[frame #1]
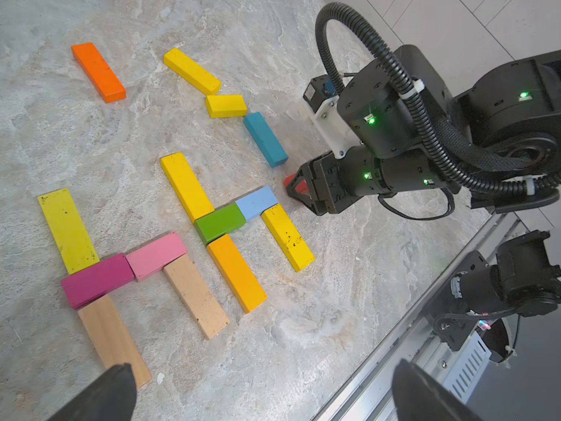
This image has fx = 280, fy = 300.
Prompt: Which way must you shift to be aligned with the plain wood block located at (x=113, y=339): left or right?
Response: Left.

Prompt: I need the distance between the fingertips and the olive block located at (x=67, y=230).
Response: 28.2cm.

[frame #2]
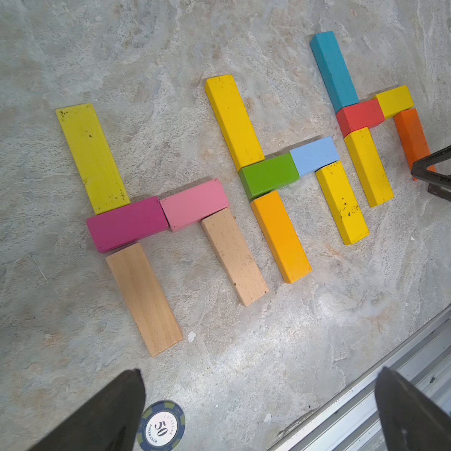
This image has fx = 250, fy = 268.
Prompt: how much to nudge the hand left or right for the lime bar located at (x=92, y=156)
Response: Left by 14.7cm.

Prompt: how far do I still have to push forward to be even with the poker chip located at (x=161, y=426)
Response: 6.4cm.

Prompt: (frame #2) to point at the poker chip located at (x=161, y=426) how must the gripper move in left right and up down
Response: Left by 8.6cm and down by 14.9cm.

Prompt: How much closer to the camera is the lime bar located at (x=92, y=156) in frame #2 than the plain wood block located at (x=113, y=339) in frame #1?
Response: 4.4cm.

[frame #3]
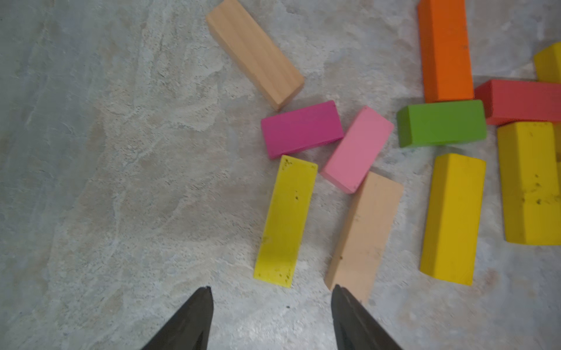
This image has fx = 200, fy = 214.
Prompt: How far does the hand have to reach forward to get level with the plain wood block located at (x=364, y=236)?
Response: 4.7cm.

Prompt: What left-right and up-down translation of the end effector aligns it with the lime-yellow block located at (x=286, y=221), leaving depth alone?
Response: Right by 1.0cm and up by 0.2cm.

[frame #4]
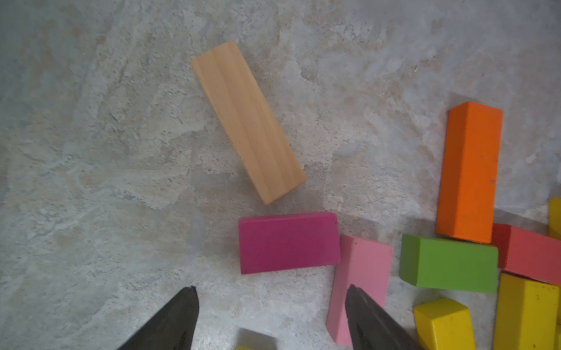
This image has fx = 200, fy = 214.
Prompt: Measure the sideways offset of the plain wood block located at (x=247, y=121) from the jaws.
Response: Left by 1.4cm.

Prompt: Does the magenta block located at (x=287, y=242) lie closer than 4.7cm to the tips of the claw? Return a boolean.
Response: True

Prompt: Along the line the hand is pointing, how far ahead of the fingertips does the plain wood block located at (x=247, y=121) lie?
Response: 5.1cm.

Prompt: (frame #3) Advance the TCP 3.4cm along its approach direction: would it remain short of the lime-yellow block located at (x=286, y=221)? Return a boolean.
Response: True

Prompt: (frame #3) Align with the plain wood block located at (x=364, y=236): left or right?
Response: Right.

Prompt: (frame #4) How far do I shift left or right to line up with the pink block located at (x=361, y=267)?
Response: Right by 5.2cm.

